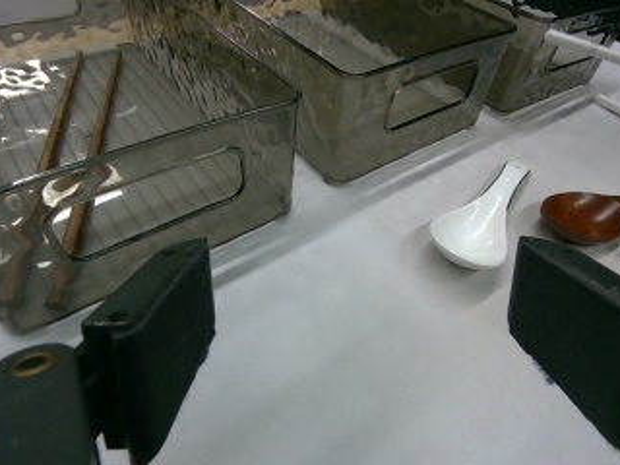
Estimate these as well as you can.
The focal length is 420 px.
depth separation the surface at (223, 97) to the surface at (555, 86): 9.3cm
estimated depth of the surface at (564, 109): 36.0cm
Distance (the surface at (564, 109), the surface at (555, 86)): 2.2cm
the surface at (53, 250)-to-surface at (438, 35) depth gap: 16.0cm
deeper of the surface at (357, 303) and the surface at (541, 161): the surface at (541, 161)
